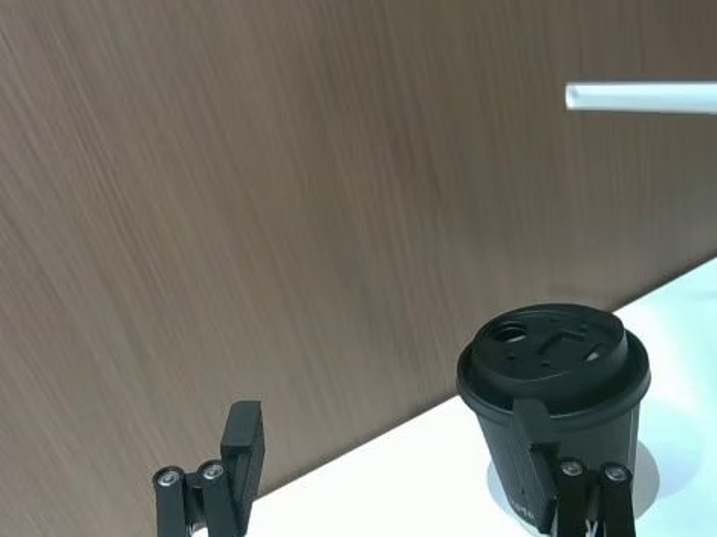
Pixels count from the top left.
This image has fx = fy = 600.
* **closest to lens, pixel (670, 43) or pixel (486, 453):** pixel (486, 453)
* **pixel (606, 473) depth (from camera):** 5.8 inches
* **pixel (606, 473) ↔ pixel (670, 43) distance:** 16.2 inches
